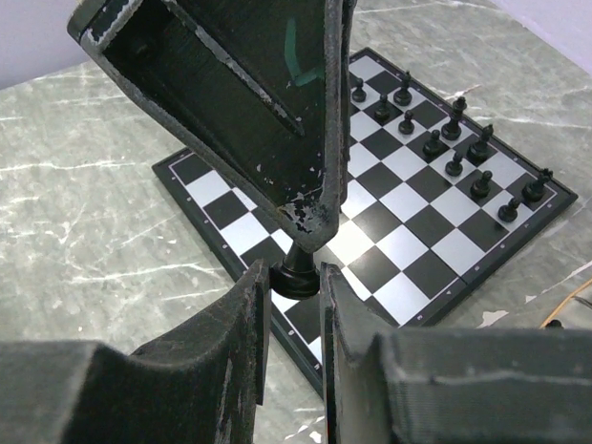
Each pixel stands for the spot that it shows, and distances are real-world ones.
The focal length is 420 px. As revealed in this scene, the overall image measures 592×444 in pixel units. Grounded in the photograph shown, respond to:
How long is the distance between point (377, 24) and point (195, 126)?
0.499m

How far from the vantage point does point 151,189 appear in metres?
0.418

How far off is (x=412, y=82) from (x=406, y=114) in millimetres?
71

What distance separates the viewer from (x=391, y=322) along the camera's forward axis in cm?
31.0

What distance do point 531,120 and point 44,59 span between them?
1.921ft

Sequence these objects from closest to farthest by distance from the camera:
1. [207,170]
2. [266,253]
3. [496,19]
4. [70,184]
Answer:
1. [266,253]
2. [207,170]
3. [70,184]
4. [496,19]

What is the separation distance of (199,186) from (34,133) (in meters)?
0.228

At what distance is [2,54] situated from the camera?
20.19 inches

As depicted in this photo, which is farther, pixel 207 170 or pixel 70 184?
pixel 70 184

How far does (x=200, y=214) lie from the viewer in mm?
376

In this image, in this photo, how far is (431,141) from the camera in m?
0.393

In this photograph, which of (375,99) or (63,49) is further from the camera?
(63,49)

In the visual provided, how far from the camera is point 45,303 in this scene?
361mm

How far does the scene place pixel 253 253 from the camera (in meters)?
0.351

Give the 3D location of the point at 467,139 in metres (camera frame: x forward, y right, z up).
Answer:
(0.398, 0.168, 0.080)

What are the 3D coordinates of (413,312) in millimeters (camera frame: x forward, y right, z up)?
(313, 90, -69)

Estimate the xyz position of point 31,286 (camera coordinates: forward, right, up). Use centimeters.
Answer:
(37.1, -23.2, -5.7)

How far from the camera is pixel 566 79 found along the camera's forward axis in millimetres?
456

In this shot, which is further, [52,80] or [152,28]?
[52,80]

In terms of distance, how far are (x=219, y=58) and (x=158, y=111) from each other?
0.069 ft

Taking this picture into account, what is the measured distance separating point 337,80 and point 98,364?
96 millimetres

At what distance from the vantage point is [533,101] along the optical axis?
44.2cm

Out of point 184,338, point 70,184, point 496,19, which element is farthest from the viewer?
point 496,19
